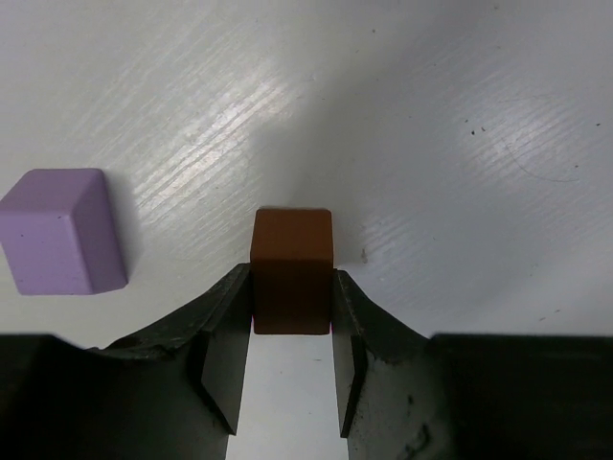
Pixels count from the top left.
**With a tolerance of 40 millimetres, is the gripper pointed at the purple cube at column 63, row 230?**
No

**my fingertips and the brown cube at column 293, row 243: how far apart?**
19 millimetres

